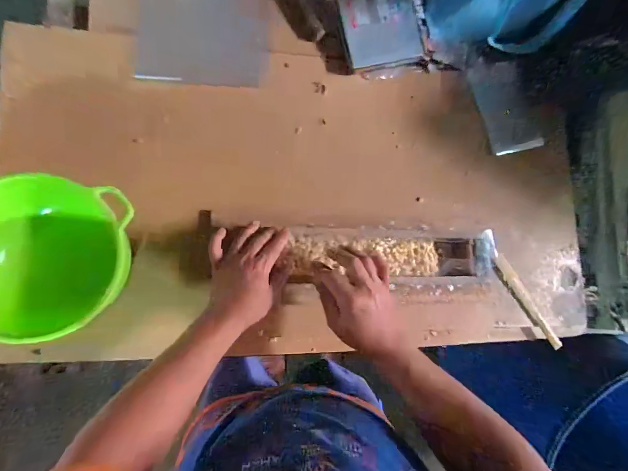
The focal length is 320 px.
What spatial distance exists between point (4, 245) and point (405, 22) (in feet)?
2.43

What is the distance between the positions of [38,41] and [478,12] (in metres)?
0.74

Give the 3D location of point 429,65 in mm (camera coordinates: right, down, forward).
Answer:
(227, -331, 646)

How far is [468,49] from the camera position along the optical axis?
63.5cm

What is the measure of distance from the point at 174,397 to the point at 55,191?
1.050 feet

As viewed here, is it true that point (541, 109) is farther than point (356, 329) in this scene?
Yes

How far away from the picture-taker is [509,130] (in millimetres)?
658

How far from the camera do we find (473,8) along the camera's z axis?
0.59m

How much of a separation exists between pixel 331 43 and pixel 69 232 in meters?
0.54

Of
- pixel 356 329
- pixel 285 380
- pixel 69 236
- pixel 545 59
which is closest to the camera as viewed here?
pixel 356 329

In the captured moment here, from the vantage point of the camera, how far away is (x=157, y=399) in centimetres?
34.1

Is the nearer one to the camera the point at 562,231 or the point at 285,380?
the point at 562,231

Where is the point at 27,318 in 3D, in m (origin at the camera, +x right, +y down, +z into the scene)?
(-0.405, 0.118, 0.460)

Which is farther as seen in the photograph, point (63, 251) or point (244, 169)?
point (244, 169)

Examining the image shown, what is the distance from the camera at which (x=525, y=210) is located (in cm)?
64.0

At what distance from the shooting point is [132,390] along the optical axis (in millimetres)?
341

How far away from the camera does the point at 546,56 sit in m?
0.62

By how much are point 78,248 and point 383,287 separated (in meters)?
0.45

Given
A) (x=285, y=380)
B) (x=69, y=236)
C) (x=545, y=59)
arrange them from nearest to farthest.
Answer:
(x=69, y=236)
(x=545, y=59)
(x=285, y=380)

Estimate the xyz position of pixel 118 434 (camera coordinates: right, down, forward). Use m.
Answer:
(-0.191, 0.196, 0.311)

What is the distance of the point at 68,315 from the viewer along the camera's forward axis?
0.49 m

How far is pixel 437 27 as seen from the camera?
24.38 inches

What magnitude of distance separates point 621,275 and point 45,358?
1033 millimetres
